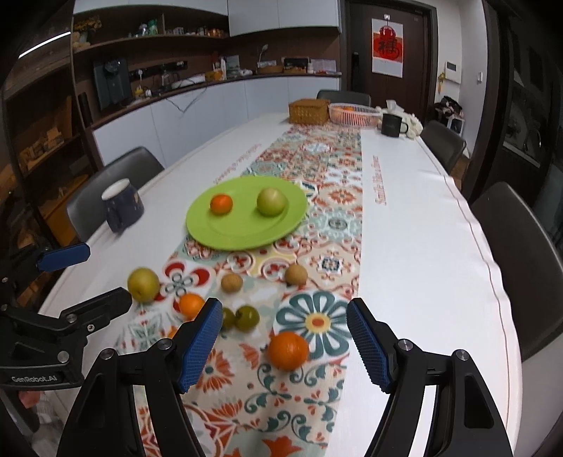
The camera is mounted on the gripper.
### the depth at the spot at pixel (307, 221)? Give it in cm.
37.0

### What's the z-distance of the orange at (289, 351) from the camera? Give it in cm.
18.4

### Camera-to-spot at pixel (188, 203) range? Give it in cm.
43.8

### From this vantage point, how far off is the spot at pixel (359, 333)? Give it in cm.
9.3

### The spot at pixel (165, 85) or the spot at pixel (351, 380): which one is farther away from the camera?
spot at pixel (165, 85)

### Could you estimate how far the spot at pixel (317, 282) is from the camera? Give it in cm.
28.0

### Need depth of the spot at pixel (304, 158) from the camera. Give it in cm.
56.8

